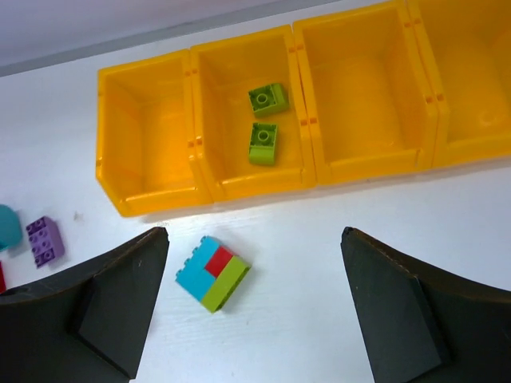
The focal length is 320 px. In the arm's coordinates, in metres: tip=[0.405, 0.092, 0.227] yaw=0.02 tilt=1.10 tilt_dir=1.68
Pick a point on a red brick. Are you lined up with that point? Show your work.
Red brick: at (222, 255)
Going straight down, the gripper lands at: (291, 254)
Gap right in the image ≈ -0.074 m
Gap up in the image ≈ -0.003 m
Image right, in the arm's axes = (cos(yaw), sin(yaw)) = (cos(0.02), sin(0.02)) = (1.000, 0.020)
Image up, in the arm's axes = (-sin(yaw), cos(yaw)) = (-0.020, 1.000)
Move = gap right × image right + gap up × image up = -0.074 × (1.000, 0.020) + (-0.003) × (-0.020, 1.000) = (-0.074, -0.004) m
Goal = tip + move = (0.405, 0.092) + (-0.074, -0.004) = (0.331, 0.088) m
Length of the move = √((-0.074)² + (-0.004)²) = 0.074 m
Lined up (within 0.02 m)? 0.074 ≥ 0.02, so no
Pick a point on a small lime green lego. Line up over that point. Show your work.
Small lime green lego: at (268, 100)
Going straight down, the gripper lands at: (291, 254)
Gap right in the image ≈ -0.021 m
Gap up in the image ≈ 0.188 m
Image right, in the arm's axes = (cos(yaw), sin(yaw)) = (cos(0.02), sin(0.02)) = (1.000, 0.020)
Image up, in the arm's axes = (-sin(yaw), cos(yaw)) = (-0.020, 1.000)
Move = gap right × image right + gap up × image up = -0.021 × (1.000, 0.020) + 0.188 × (-0.020, 1.000) = (-0.025, 0.188) m
Goal = tip + move = (0.405, 0.092) + (-0.025, 0.188) = (0.380, 0.280) m
Length of the move = √((-0.025)² + 0.188²) = 0.190 m
Lined up to begin with (within 0.02 m)? 0.190 ≥ 0.02, so no
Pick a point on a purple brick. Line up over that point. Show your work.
Purple brick: at (43, 231)
Going straight down, the gripper lands at: (291, 254)
Gap right in the image ≈ -0.321 m
Gap up in the image ≈ 0.029 m
Image right, in the arm's axes = (cos(yaw), sin(yaw)) = (cos(0.02), sin(0.02)) = (1.000, 0.020)
Image up, in the arm's axes = (-sin(yaw), cos(yaw)) = (-0.020, 1.000)
Move = gap right × image right + gap up × image up = -0.321 × (1.000, 0.020) + 0.029 × (-0.020, 1.000) = (-0.322, 0.023) m
Goal = tip + move = (0.405, 0.092) + (-0.322, 0.023) = (0.083, 0.115) m
Length of the move = √((-0.322)² + 0.023²) = 0.323 m
Lined up to begin with (within 0.02 m)? 0.323 ≥ 0.02, so no
